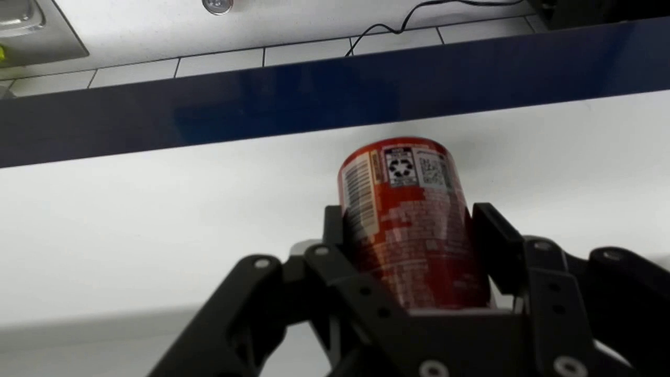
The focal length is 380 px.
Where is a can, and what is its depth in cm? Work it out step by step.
Location: (403, 203)
Endpoints: (353, 244), (467, 214)
Apparent span = sqrt((467 - 353)**2 + (244 - 214)**2) = 118 px
True span ~ 4.7 cm
Distance = focal length * true span / apparent span = 380 * 4.7 / 118 = 15.1 cm
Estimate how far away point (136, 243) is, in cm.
31.3
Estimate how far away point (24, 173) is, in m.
0.24
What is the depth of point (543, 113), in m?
0.24
